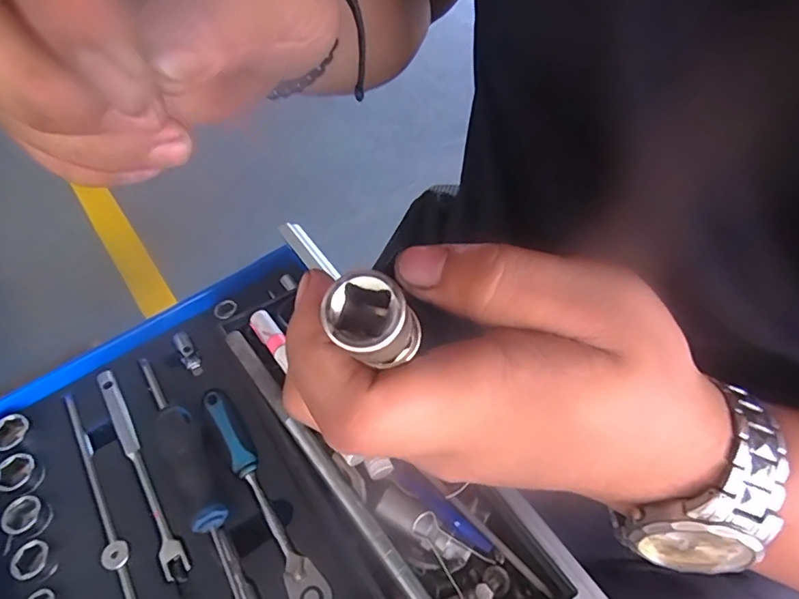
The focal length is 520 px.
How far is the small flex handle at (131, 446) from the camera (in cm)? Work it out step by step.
Endpoints: (108, 369), (181, 583)
True span: about 17.2 cm
Span in the image = sqrt((181 - 108)^2 + (583 - 369)^2) = 226 px
Distance = focal length * true span / span in the image = 520 * 17.2 / 226 = 39.6 cm
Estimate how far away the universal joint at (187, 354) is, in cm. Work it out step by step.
Endpoints: (176, 332), (199, 375)
True span: about 4.2 cm
Span in the image = sqrt((199 - 176)^2 + (375 - 332)^2) = 49 px
Distance = focal length * true span / span in the image = 520 * 4.2 / 49 = 44.6 cm
